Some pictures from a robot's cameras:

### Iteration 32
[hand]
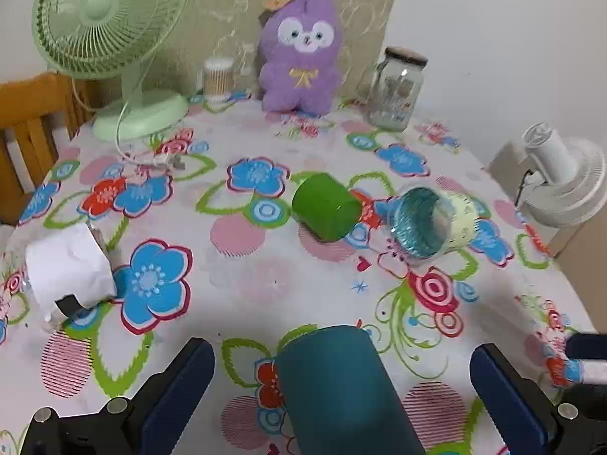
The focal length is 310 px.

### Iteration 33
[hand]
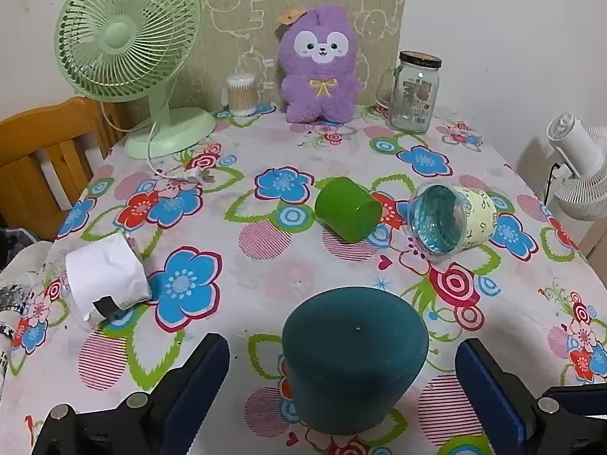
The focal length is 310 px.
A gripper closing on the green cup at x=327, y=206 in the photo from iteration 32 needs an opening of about 65 millimetres.

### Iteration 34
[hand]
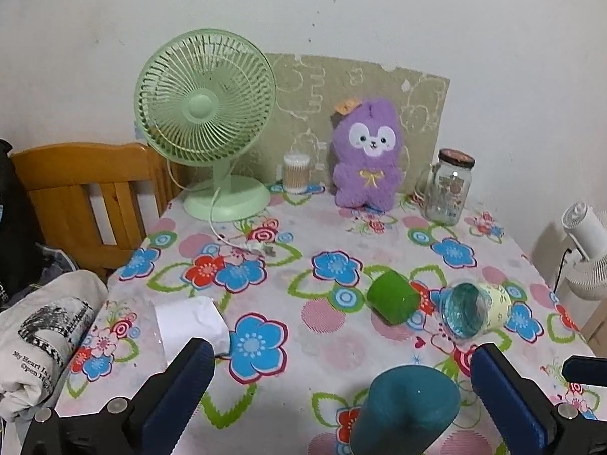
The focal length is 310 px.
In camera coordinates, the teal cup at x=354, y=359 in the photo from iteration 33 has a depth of 114 millimetres.
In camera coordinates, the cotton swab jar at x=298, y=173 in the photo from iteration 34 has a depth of 613 millimetres.
